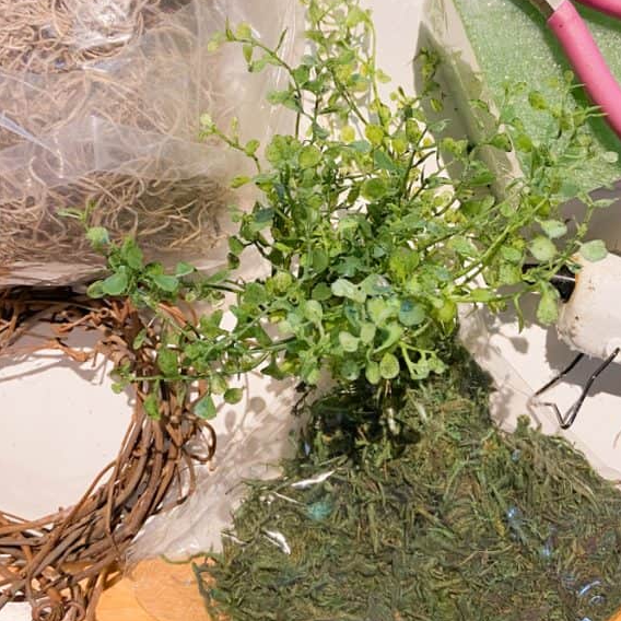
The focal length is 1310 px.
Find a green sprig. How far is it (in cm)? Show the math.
Location: (361, 223)
Edges: (160, 358), (567, 93)
Size in pixels = √((567 - 160)² + (358 - 93)²) = 486 px
True size ≈ 16.9 cm
Distance from the camera = focal length × true size / size in pixels = 1310 × 16.9 / 486 = 45.6 cm
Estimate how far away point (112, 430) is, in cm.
56.9
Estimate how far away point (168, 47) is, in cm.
46.5
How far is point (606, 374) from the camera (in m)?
0.577
